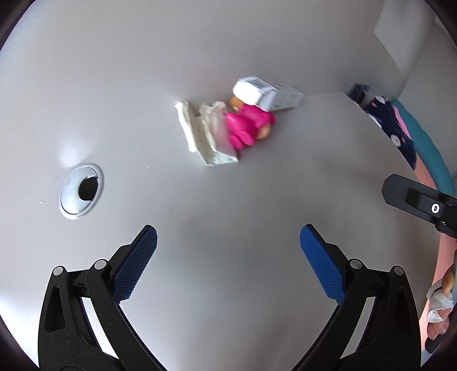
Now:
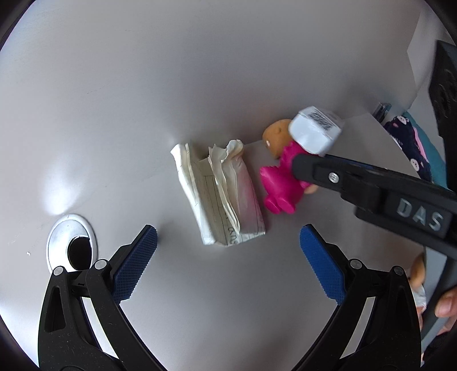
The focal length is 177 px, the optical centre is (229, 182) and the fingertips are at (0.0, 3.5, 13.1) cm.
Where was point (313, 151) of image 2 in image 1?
[250, 102]
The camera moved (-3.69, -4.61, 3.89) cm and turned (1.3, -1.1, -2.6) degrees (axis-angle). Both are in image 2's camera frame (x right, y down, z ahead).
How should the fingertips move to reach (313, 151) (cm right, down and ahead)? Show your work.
In image 1: (250, 102)
Lens distortion: too large to triangulate
Depth by eye ≈ 11.1 cm
Right of the camera ≈ 5.8 cm
Down from the camera ≈ -2.1 cm
Offset = (right, down, depth) - fingertips = (5.8, -2.1, 11.1) - (0.0, 3.5, 13.1) = (5.8, -5.6, -2.0) cm
Would the fingertips close on that exact spot? no
